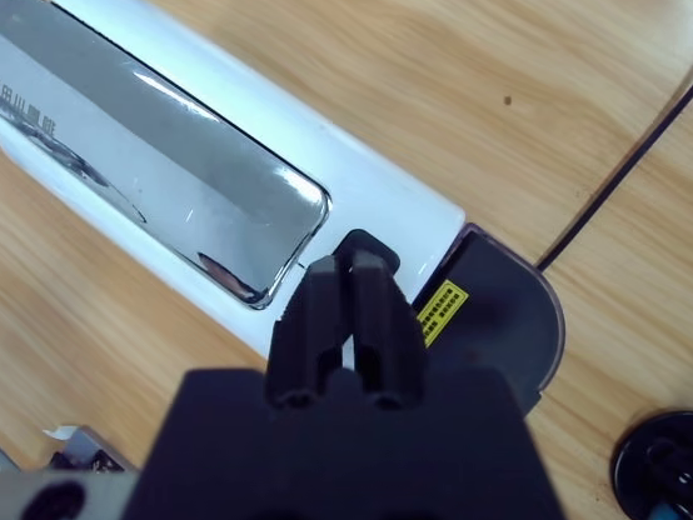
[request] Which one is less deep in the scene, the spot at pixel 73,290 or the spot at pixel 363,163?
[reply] The spot at pixel 363,163 is nearer.
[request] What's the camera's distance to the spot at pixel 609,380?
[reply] 12.2 inches from the camera.
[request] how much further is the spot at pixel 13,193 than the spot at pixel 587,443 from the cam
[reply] Estimated 3.7 inches.
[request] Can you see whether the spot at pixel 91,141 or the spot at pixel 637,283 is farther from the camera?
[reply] That would be the spot at pixel 637,283.
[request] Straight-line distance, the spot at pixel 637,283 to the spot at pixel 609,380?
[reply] It comes to 3.4 inches.
